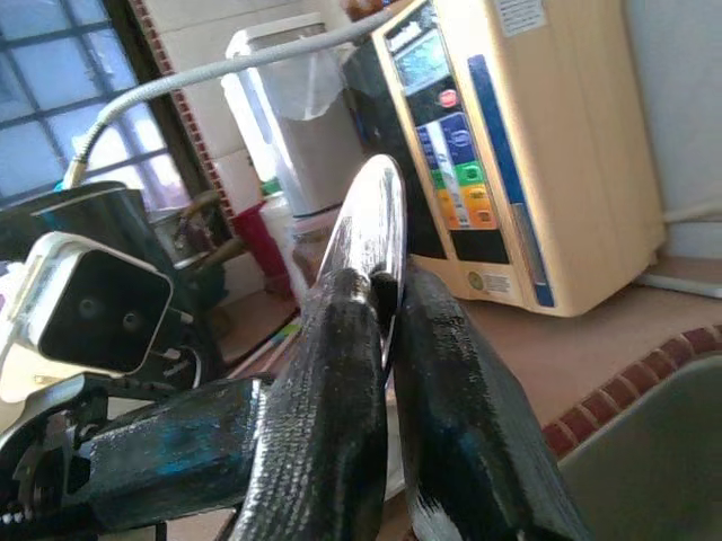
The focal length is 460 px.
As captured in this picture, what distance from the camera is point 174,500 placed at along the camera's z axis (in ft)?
0.37

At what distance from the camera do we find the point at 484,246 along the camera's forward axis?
0.40 m

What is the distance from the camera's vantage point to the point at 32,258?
165 mm

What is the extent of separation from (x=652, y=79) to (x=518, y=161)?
173mm

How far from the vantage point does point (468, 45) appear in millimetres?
326

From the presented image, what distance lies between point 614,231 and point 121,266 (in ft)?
1.18

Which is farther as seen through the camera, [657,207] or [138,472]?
[657,207]

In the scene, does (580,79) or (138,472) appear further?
(580,79)

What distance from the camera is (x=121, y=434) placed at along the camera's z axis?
0.395 ft

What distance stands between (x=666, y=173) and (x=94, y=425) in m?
0.47

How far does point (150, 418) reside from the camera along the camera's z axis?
11.9 centimetres

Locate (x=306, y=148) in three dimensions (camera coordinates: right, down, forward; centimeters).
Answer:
(-6.0, -13.1, 52.0)

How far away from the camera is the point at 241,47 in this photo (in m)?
0.49

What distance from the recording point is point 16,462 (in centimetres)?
13.1

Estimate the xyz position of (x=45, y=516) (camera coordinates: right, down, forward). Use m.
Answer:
(-0.083, 0.068, 0.119)

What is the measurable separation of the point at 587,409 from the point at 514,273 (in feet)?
0.42

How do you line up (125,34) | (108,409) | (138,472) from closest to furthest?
(138,472) → (108,409) → (125,34)

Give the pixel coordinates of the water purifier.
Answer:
[496, 158]
